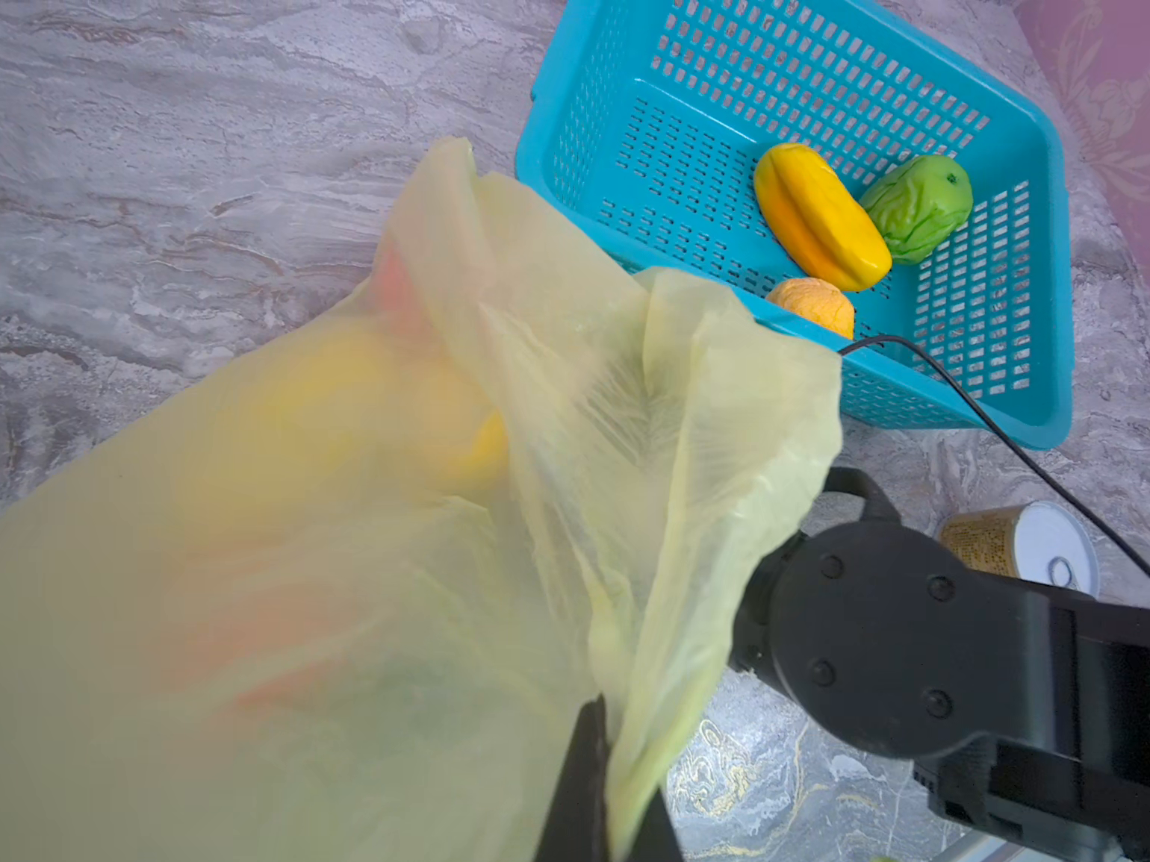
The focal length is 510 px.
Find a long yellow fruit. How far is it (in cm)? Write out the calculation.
Position in the image: (817, 219)
Opposite edges: (765, 153), (869, 288)
Size in the image = √((869 - 765)² + (288 - 153)²) = 170 px
Real size ≈ 12.3 cm
Distance = focal length × real size / size in the image = 510 × 12.3 / 170 = 36.9 cm
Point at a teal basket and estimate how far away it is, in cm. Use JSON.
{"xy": [667, 91], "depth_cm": 40.5}
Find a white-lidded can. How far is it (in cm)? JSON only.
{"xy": [1030, 542], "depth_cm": 33.5}
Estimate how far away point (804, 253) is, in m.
0.390
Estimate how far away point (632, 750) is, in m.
0.077
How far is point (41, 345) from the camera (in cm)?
25.7
